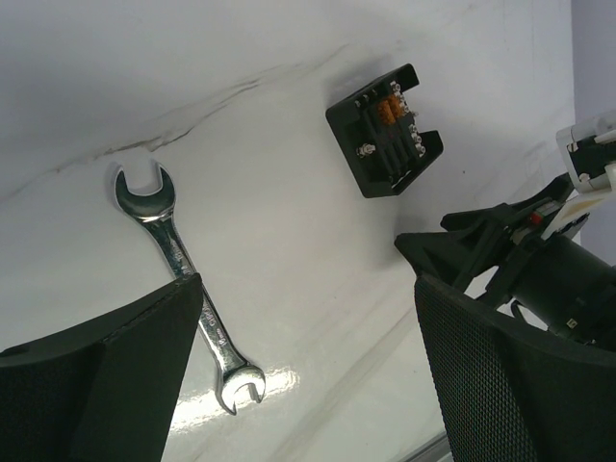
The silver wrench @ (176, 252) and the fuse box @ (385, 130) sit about 19 centimetres from each other.
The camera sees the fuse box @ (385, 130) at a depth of 31 centimetres.
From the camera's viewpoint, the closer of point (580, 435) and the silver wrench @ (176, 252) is point (580, 435).
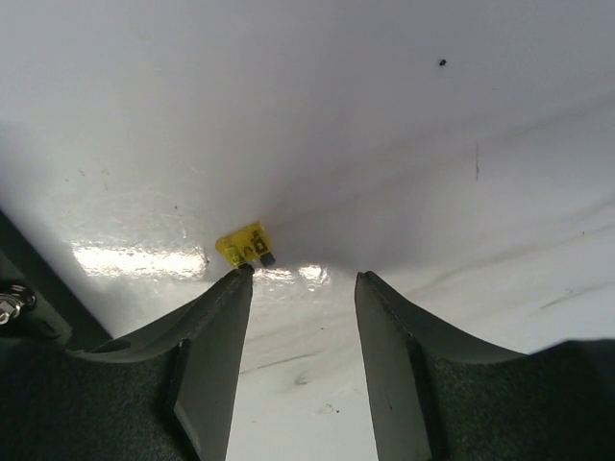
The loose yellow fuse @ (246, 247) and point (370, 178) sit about 5 centimetres from each other.
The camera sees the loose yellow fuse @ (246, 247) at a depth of 14 centimetres.
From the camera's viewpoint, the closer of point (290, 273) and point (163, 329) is point (163, 329).
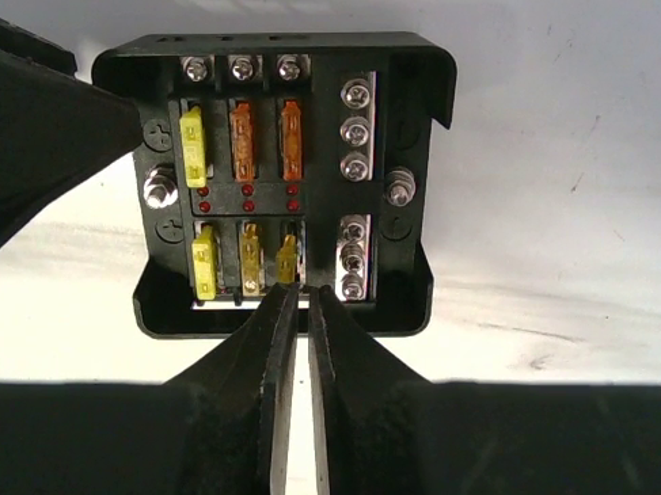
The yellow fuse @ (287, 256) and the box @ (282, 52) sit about 6 centimetres from each other.
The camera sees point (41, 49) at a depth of 13 centimetres.
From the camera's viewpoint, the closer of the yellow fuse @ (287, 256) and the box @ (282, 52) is the box.
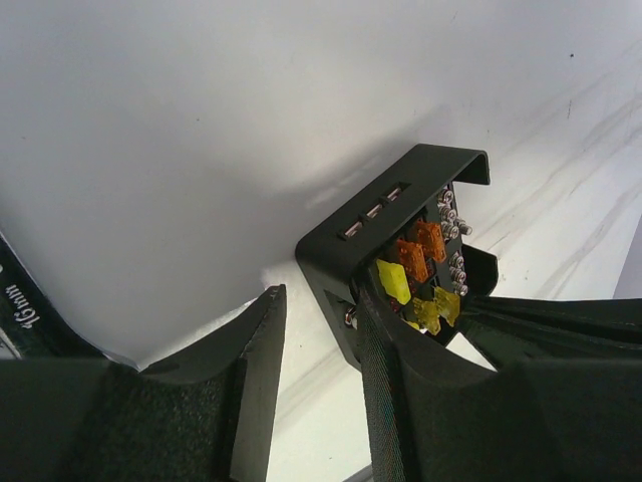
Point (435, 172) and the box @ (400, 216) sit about 3 centimetres from each other.
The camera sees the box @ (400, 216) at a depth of 14 centimetres.
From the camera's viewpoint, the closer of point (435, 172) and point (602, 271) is point (435, 172).
